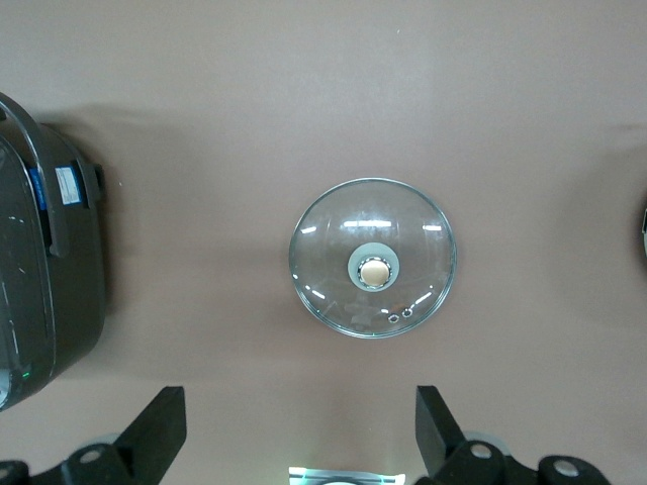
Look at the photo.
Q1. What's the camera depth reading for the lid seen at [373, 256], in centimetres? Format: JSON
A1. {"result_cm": 55.2}

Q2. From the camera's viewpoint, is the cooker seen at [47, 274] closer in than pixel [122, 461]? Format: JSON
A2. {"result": false}

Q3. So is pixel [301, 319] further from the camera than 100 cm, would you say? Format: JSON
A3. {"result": false}

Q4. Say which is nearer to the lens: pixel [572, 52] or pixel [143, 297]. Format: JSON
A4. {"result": "pixel [572, 52]"}

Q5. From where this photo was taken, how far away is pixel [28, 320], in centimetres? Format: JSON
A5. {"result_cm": 44.1}

